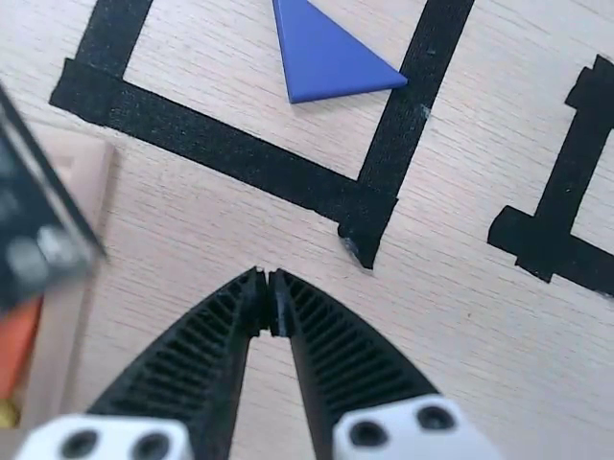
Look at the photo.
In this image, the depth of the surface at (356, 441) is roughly 0.075 m.
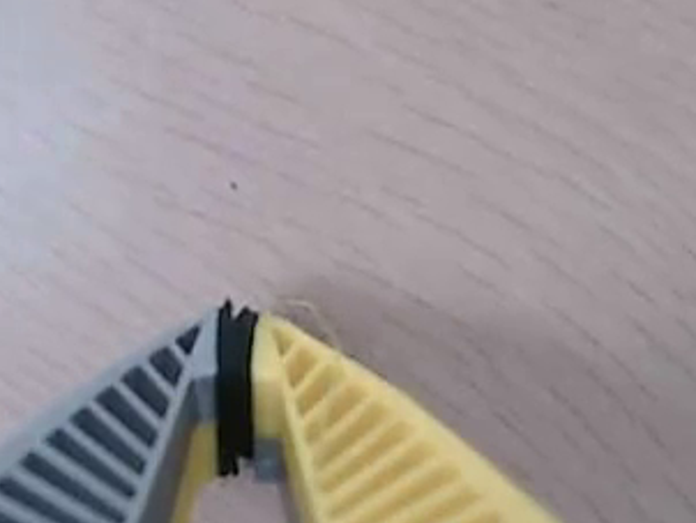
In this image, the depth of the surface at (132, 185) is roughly 0.130 m.
